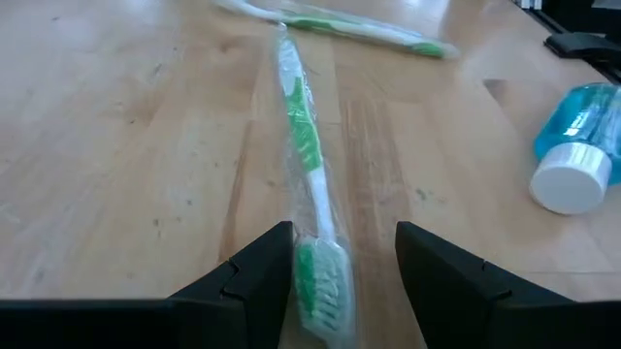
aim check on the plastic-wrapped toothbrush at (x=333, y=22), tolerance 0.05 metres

No.

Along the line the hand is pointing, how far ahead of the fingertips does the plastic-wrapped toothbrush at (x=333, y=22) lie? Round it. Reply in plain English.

0.15 metres ahead.

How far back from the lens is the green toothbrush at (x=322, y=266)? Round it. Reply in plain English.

0.09 metres from the camera.

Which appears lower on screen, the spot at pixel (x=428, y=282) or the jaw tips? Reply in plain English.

In the picture, the spot at pixel (x=428, y=282) appears lower than the jaw tips.

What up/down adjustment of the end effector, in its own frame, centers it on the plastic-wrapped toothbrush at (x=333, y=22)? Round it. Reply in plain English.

Shift 0.08 metres up.

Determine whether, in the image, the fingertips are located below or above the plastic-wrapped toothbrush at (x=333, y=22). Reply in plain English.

The fingertips appear below the plastic-wrapped toothbrush at (x=333, y=22) in the image.

